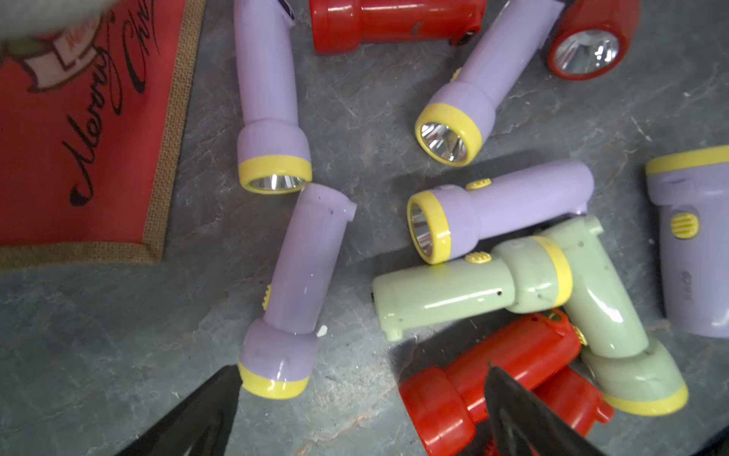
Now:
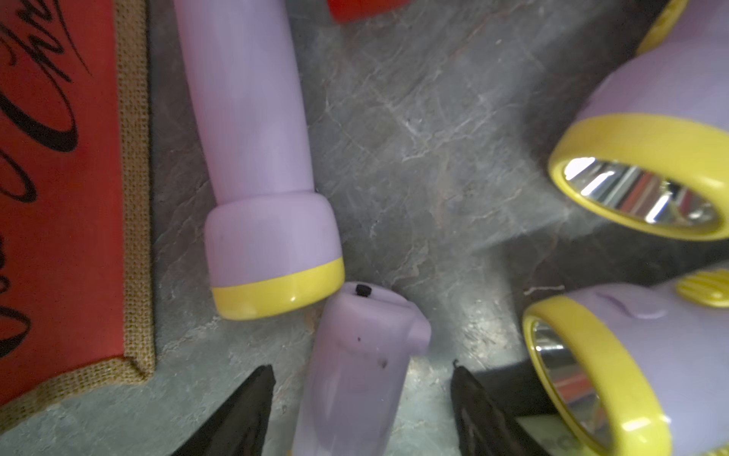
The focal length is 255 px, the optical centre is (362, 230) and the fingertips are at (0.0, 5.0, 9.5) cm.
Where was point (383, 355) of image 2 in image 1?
[331, 207]
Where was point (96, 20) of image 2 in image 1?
[170, 26]
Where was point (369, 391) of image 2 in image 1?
[323, 227]
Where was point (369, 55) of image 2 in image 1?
[332, 73]
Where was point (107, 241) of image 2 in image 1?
[149, 156]
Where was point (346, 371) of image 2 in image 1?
[311, 216]
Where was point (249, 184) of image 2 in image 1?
[267, 113]
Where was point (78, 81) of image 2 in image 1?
[152, 56]
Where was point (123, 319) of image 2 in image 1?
[147, 214]
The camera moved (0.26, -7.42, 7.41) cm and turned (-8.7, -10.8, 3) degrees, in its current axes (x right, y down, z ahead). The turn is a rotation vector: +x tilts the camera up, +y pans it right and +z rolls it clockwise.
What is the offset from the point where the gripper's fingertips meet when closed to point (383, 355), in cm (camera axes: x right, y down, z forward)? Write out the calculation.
Same point in image 1: (331, 207)
Lens distortion: small
With the camera's turn undone = (331, 207) rotated by (8.7, 10.8, -3) degrees = (377, 168)
Disparity in y = 168 − 355 = -187 px
Pixels from centre = 168 − 230 = -62 px
Depth = (focal length × move down − pixels from centre × move ahead) ÷ disparity = (255 × (-7.42) − (-62) × 7.41) ÷ (-187) = (-1892.1 − (-459.42)) ÷ (-187) = -1432.68 ÷ (-187) = 7.7 cm
Right of the camera ≈ 0.7 cm
Down from the camera ≈ 3.5 cm
Offset = (right, down, depth) − fingertips = (0.7, 3.5, 7.7) − (0.0, 5.0, 9.5) = (0.7, -1.5, -1.8) cm
If I closed now, would that point be between the fingertips? no
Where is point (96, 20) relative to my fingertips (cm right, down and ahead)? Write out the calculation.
Same point in image 1: (170, 26)
Lens distortion: small
With the camera's turn undone = (170, 26) rotated by (8.7, 10.8, -3) degrees = (206, -4)
Disparity in x = 206 − 96 = 110 px
Pixels from centre = 206 − 362 = -156 px
Depth = (focal length × move right − pixels from centre × move ahead) ÷ disparity = (255 × 0.26 − (-156) × 7.41) ÷ 110 = (66.3 − (-1155.96)) ÷ 110 = 1222.26 ÷ 110 = 11.1 cm
Right of the camera ≈ -11.6 cm
Down from the camera ≈ -8.6 cm
Offset = (right, down, depth) − fingertips = (-11.6, -8.6, 11.1) − (0.0, 5.0, 9.5) = (-11.6, -13.6, 1.6) cm
If I closed now, would that point be between the fingertips? no
